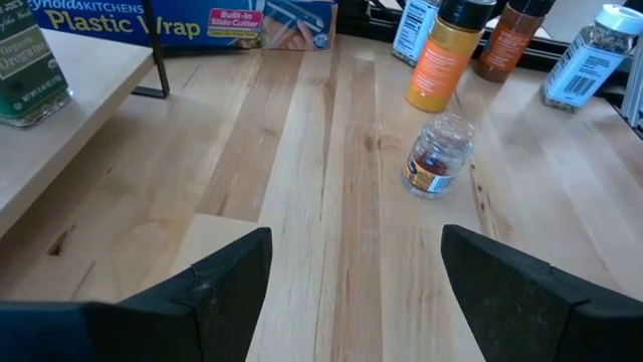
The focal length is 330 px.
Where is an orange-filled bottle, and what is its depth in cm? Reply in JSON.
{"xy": [448, 60], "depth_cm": 30.9}
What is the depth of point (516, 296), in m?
0.069
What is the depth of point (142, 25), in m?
0.346
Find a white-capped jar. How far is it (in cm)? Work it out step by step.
Position in the image: (589, 60)
Opposite edges: (573, 40), (610, 74)
Span in pixels = sqrt((610 - 573)^2 + (74 - 40)^2) = 50 px
Physical span ≈ 5.3 cm
Depth = focal length * physical span / span in pixels = 330 * 5.3 / 50 = 35.0 cm
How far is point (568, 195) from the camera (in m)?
0.294
